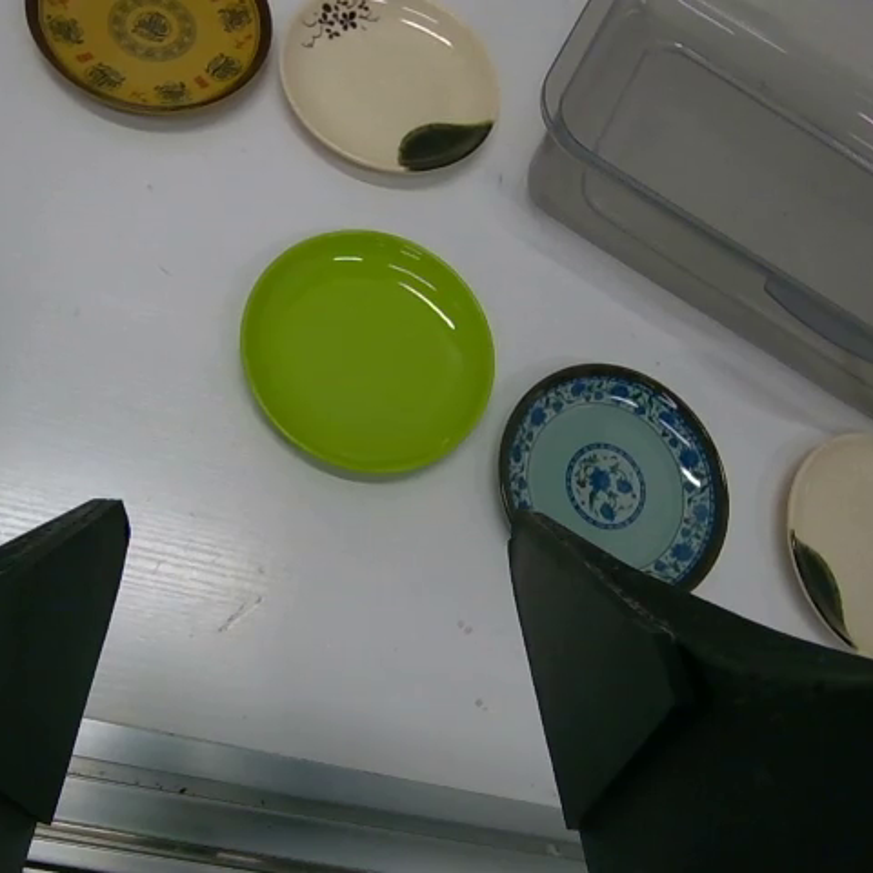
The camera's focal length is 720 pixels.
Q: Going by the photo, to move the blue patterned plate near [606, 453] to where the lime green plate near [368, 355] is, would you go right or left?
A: Left
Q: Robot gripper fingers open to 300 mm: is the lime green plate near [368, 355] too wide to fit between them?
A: No
